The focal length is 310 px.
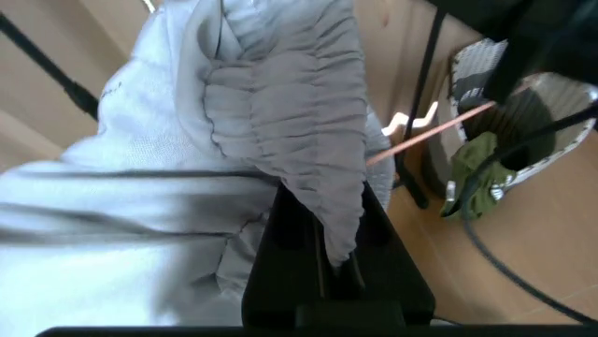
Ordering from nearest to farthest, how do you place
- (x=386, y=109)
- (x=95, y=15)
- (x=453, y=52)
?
(x=95, y=15), (x=453, y=52), (x=386, y=109)

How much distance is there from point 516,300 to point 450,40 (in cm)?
86.1

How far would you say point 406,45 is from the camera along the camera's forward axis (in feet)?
3.14

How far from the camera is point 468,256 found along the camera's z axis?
3.461 ft

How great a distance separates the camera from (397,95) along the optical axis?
1.16m

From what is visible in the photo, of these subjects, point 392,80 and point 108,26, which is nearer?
point 108,26

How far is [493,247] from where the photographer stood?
1050 mm

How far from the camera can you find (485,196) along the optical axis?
2.526 ft

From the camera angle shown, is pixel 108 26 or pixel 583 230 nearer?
pixel 108 26

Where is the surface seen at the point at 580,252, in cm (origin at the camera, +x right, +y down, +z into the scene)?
(96.9, 28.3, 100.1)

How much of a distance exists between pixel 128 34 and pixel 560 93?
122.7 centimetres

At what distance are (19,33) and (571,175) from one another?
5.254ft

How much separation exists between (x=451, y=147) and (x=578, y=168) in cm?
66.4

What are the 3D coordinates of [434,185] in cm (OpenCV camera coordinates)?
(54.4, 6.8, 115.7)

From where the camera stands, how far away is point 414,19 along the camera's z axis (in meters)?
0.88

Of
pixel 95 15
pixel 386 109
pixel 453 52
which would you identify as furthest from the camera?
pixel 386 109

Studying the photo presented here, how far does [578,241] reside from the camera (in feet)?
3.33

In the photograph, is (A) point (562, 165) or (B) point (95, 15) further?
(A) point (562, 165)

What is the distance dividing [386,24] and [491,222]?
31.09 inches

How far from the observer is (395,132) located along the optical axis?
4.438 ft

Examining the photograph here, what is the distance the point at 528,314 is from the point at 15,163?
1610mm

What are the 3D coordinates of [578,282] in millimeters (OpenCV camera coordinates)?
(929, 371, 967)

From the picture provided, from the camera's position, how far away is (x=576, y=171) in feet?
3.67
